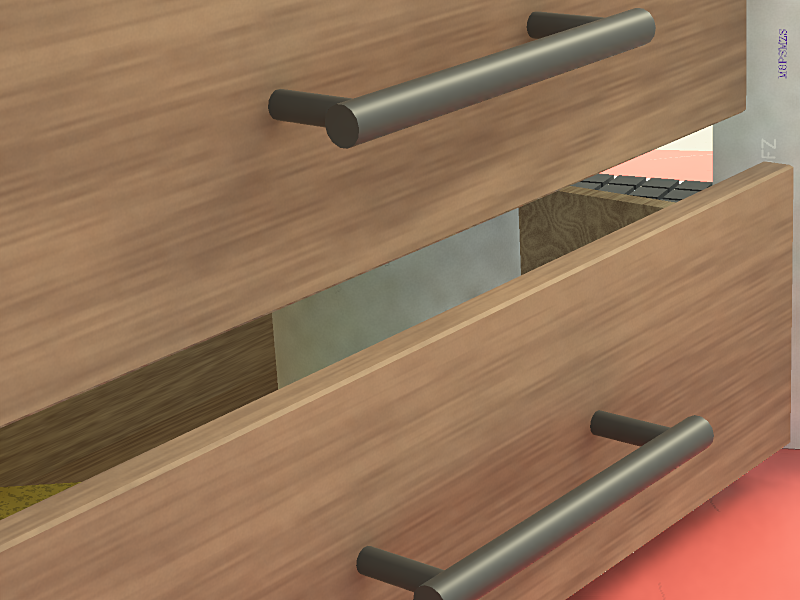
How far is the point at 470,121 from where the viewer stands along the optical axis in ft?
1.76

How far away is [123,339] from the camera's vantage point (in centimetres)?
44.5

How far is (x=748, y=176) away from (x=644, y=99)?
0.06m

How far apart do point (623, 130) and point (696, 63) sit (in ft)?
0.15

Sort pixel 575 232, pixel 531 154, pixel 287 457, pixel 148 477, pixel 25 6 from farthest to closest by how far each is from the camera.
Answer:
pixel 575 232 → pixel 531 154 → pixel 287 457 → pixel 148 477 → pixel 25 6

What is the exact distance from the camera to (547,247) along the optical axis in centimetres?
72.0

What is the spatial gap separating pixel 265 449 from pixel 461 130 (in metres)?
0.12

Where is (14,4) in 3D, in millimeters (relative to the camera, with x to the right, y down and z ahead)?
(-83, -64, 404)

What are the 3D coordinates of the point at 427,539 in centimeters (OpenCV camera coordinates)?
(0.8, 6.7, 52.2)

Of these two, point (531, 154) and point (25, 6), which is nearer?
point (25, 6)

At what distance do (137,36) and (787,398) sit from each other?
0.33m

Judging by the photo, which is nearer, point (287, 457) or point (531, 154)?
point (287, 457)

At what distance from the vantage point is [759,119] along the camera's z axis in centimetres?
67.8

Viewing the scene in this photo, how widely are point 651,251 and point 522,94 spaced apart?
0.235 feet

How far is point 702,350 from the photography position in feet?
2.05

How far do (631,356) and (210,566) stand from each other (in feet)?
0.61

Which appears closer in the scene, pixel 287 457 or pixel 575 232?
pixel 287 457

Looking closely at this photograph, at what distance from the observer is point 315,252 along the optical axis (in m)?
0.49

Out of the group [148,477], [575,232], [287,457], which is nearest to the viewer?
[148,477]

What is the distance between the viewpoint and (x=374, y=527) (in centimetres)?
50.2

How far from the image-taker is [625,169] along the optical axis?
1107mm

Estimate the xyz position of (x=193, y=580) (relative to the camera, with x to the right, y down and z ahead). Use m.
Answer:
(-0.050, 0.067, 0.451)

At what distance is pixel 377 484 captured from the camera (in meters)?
0.50
